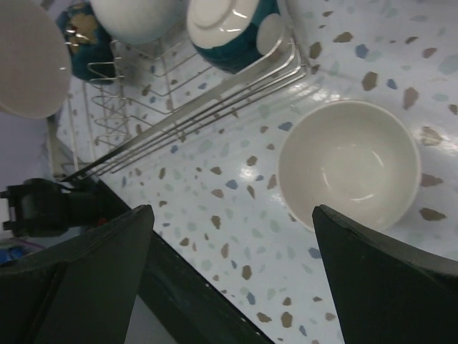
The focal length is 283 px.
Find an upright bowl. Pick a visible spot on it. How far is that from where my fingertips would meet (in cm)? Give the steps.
Where the fingertips would meet: at (232, 210), depth ≈ 14.9 cm
Upright bowl: at (349, 164), depth ≈ 28.9 cm
Forward = object depth - fingertip depth = 28.9 - 14.9 = 14.0 cm
Right of the fingertips ≈ 11.9 cm
Down from the fingertips ≈ -2.9 cm
Total distance = sqrt(forward^2 + right^2 + down^2) = sqrt(14.0^2 + 11.9^2 + (-2.9)^2) = 18.6 cm
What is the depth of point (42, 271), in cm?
6.5
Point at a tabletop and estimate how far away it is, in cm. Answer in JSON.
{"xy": [215, 186], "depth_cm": 38.7}
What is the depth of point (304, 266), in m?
0.313
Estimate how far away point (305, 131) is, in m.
0.264
